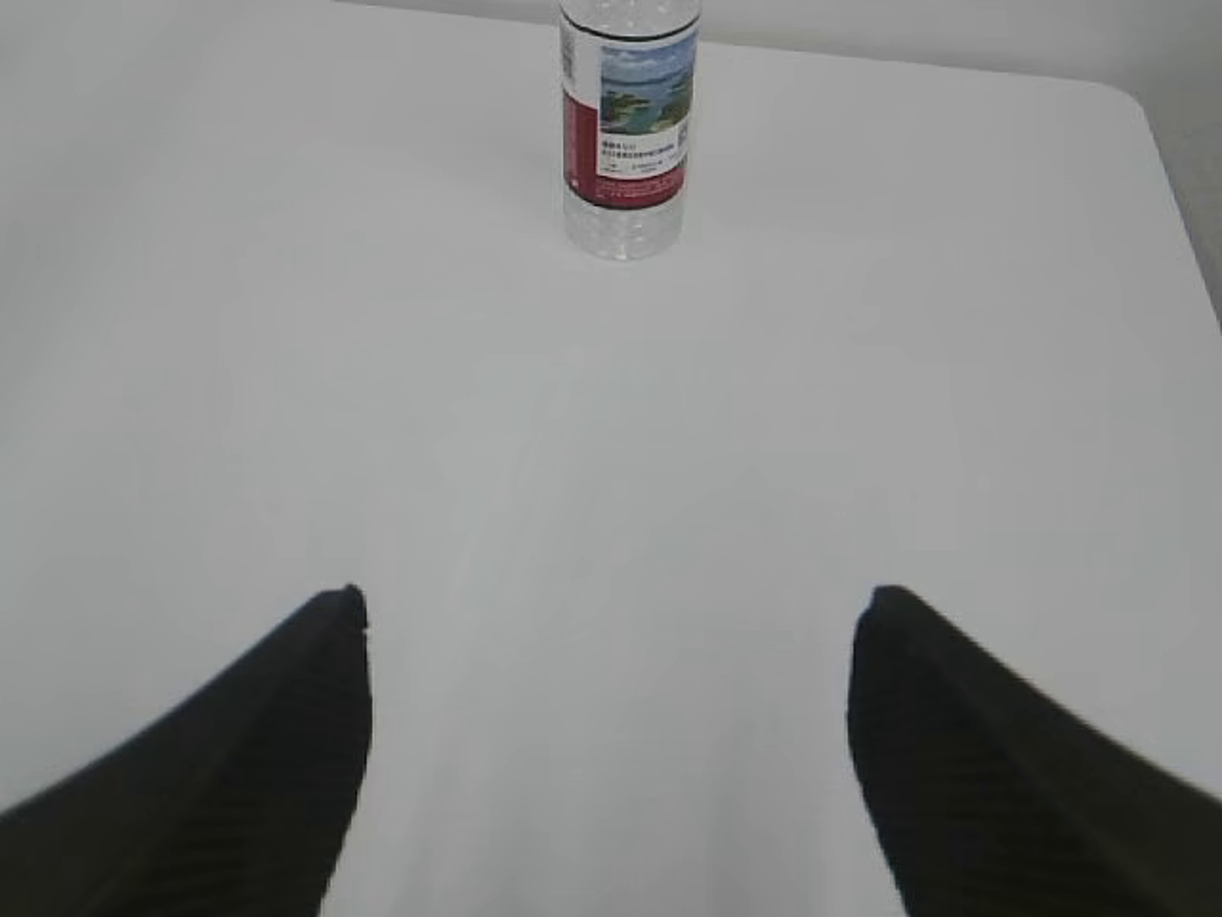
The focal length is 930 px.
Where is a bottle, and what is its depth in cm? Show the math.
Pixel: (625, 48)
Edge pixels: (564, 129), (688, 129)
Size in pixels = 688 - 564 = 124 px
Real size ~ 5.8 cm
Depth = focal length * real size / size in pixels = 930 * 5.8 / 124 = 43.5 cm
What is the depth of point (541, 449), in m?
0.414
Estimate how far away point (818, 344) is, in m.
0.458
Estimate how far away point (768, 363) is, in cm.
44.8
